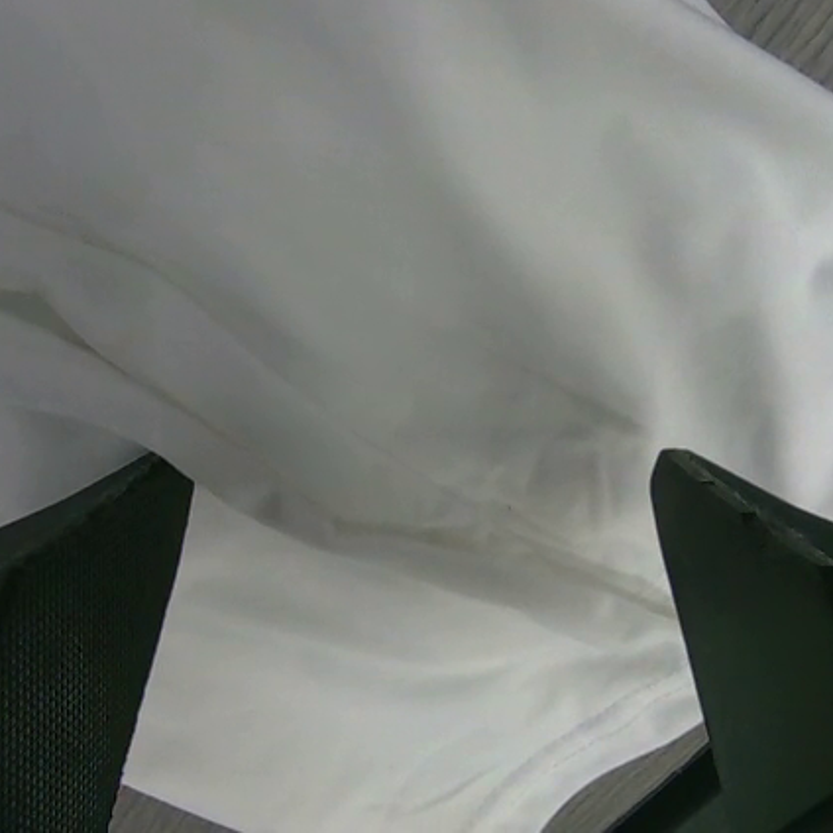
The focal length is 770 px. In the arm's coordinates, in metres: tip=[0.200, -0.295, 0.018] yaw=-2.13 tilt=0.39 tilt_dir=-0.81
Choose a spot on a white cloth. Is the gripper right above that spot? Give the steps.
White cloth: at (393, 209)
Spot straight below the gripper: (428, 458)
Offset right in the picture ≈ -0.005 m
Offset up in the picture ≈ 0.049 m
Picture right, in the arm's axes = (cos(yaw), sin(yaw)) = (cos(-2.13), sin(-2.13)) = (-0.531, -0.848)
Picture up, in the arm's axes = (-sin(yaw), cos(yaw)) = (0.848, -0.531)
Move = offset right × picture right + offset up × picture up = -0.005 × (-0.531, -0.848) + 0.049 × (0.848, -0.531) = (0.044, -0.022) m
Goal = tip + move = (0.200, -0.295) + (0.044, -0.022) = (0.244, -0.317) m
Length of the move = √(0.044² + (-0.022)²) = 0.049 m
Lined up (within 0.02 m)? 0.049 ≥ 0.02, so no
